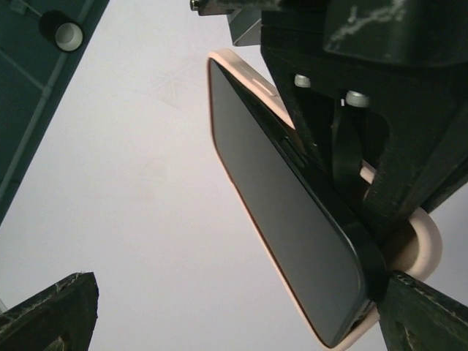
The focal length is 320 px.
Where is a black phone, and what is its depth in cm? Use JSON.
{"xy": [322, 248], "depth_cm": 10.7}
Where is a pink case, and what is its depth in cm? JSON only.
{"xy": [414, 259], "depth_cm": 8.9}
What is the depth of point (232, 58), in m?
0.141
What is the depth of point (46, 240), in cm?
64.2
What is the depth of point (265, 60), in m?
0.100
